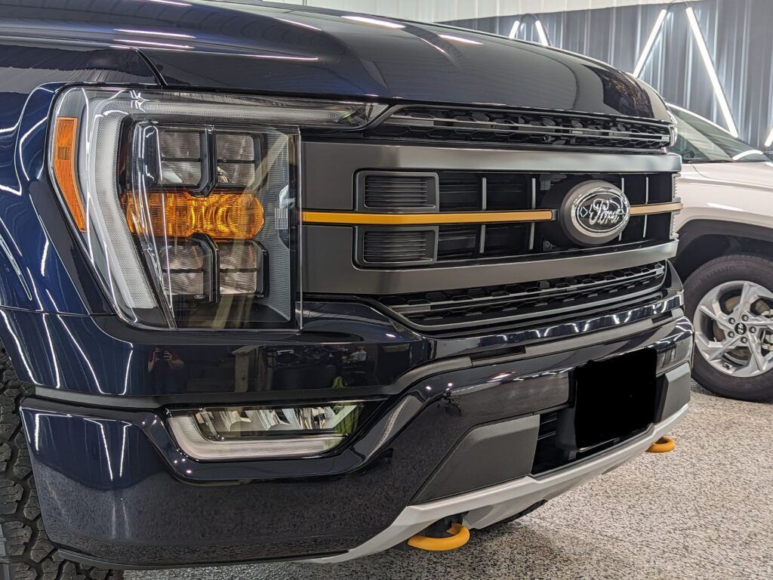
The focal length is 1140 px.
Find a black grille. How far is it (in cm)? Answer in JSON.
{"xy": [513, 201], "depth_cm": 218.8}
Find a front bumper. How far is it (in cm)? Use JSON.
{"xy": [346, 488], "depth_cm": 197.4}
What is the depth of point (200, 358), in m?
1.89
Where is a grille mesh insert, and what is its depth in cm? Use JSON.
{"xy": [522, 299], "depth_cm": 221.3}
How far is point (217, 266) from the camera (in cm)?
193.2
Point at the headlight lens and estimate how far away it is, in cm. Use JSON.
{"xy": [189, 199], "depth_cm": 190.6}
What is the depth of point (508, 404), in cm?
208.2
